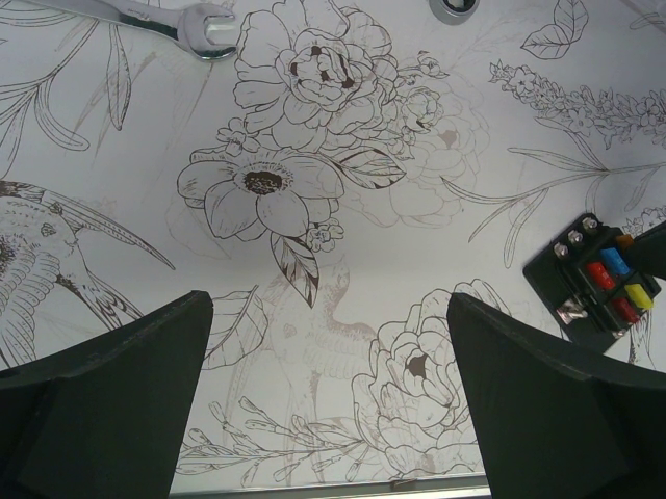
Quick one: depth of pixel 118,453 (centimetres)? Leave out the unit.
8.6

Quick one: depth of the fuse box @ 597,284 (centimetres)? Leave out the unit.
26.8

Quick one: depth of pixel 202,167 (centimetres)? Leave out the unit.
24.6

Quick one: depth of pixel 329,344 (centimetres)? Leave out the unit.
25.6

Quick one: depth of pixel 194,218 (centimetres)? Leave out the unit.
24.4

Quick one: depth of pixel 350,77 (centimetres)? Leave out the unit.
26.6

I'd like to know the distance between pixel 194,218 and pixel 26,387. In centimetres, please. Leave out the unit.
18.9

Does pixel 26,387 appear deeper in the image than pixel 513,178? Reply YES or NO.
NO

